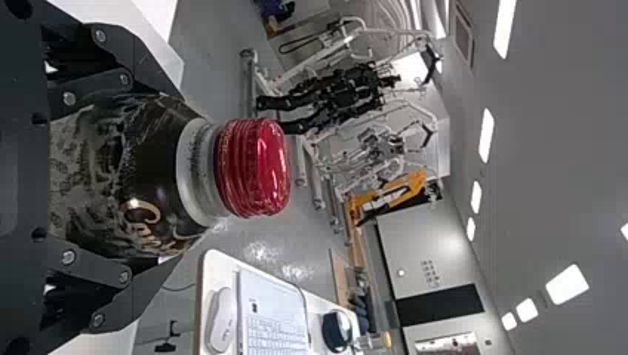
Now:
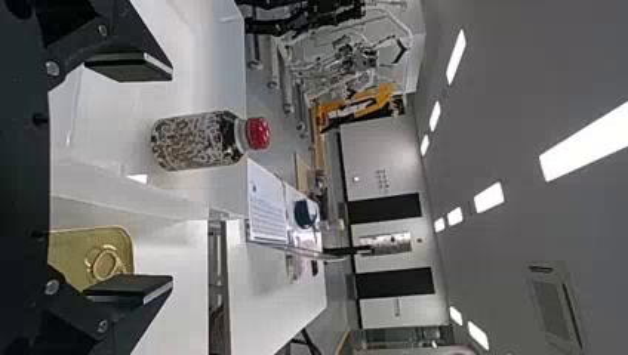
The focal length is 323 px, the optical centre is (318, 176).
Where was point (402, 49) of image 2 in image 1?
[428, 133]
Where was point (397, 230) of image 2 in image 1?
[459, 330]
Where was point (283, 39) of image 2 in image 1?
[308, 138]
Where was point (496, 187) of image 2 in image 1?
[573, 270]
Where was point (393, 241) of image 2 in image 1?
[456, 345]
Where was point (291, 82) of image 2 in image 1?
[319, 177]
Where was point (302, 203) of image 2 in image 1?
[332, 316]
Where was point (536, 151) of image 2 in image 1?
[616, 223]
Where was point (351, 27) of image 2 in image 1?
[373, 119]
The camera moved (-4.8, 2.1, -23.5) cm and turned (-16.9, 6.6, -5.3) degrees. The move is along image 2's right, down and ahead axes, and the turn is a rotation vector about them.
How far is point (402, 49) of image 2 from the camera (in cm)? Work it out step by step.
Match in image 1: (428, 133)
Lens distortion: small
With the camera's turn undone = (428, 133) rotated by (16.9, -6.6, 5.3) degrees = (403, 42)
Disparity in y = 42 - 49 = -7 px, too small to triangulate
Depth by eye ~ 385.9 cm
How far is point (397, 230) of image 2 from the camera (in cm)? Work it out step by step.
Match in image 1: (459, 330)
Lens distortion: small
With the camera's turn undone = (459, 330) rotated by (16.9, -6.6, 5.3) degrees = (398, 230)
Disparity in x = 398 - 397 = 1 px, too small to triangulate
Depth by eye ~ 782.2 cm
